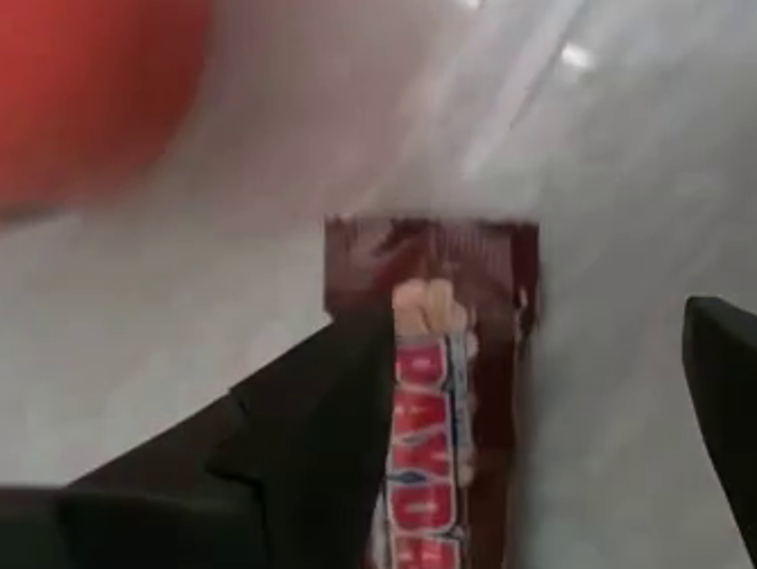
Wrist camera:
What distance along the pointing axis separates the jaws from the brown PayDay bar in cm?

approx. 4.2 cm

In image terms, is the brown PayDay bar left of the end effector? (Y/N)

Y

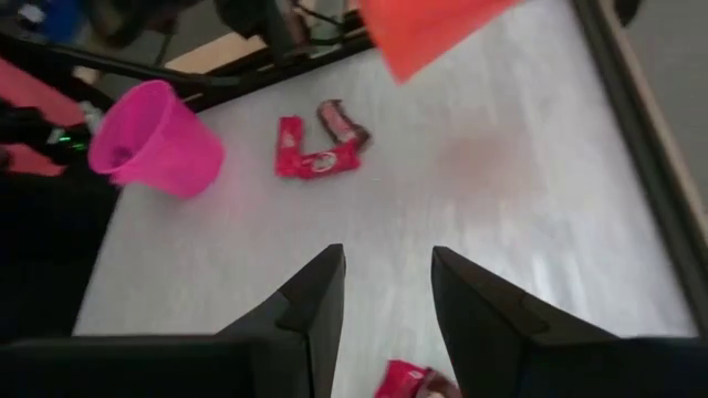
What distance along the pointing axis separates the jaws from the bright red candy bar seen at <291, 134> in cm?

approx. 38.3 cm

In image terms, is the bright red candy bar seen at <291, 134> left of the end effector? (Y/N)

Y

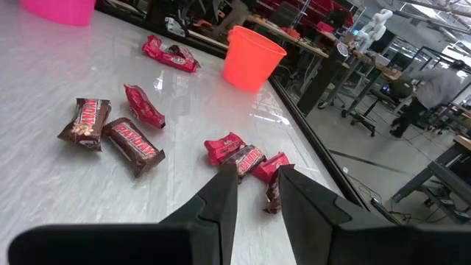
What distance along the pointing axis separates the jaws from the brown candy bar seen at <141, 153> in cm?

approx. 14.0 cm

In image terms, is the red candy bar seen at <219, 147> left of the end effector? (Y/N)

Y

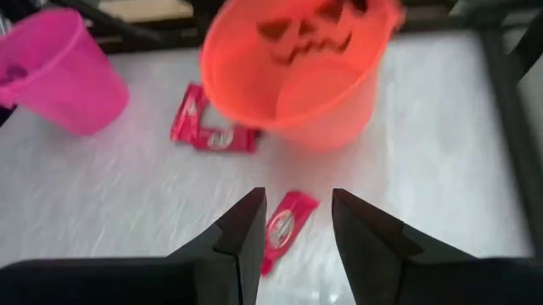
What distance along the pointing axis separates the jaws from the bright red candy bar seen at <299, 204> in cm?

approx. 15.4 cm

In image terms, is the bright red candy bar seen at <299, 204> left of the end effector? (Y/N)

N

